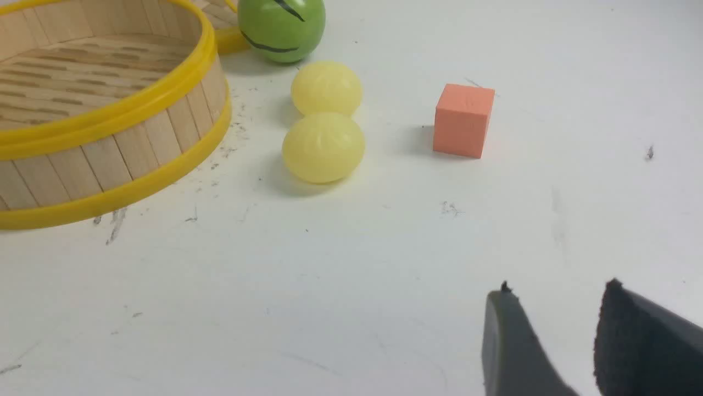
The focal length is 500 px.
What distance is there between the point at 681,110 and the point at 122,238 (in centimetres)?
41.7

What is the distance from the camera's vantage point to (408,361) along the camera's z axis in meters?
0.244

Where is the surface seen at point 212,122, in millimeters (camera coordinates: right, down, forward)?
(-110, -62, 366)

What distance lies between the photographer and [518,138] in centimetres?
37.2

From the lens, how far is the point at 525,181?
33.7cm

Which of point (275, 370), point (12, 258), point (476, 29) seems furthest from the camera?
point (476, 29)

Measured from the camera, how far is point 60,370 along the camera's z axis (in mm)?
248

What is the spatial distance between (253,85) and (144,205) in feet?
0.529

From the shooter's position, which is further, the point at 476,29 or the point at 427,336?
the point at 476,29

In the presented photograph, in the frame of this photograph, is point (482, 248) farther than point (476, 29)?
No

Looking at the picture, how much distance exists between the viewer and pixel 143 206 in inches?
13.11

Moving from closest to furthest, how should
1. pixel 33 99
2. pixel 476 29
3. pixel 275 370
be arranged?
pixel 275 370 → pixel 33 99 → pixel 476 29

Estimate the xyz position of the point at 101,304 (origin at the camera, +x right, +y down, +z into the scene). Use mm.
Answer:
(-143, 54, 276)

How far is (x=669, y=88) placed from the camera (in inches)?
16.28

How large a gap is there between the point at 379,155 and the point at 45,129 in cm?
20.7

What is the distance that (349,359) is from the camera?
245mm

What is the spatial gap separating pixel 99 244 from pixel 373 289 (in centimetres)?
17.3

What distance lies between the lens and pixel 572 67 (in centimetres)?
44.5

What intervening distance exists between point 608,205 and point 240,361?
0.786 feet

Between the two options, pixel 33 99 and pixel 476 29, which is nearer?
pixel 33 99

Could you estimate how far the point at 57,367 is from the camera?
0.249 meters

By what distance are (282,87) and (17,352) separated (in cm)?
27.8

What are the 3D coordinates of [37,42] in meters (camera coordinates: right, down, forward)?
(-0.275, -0.139, 0.422)
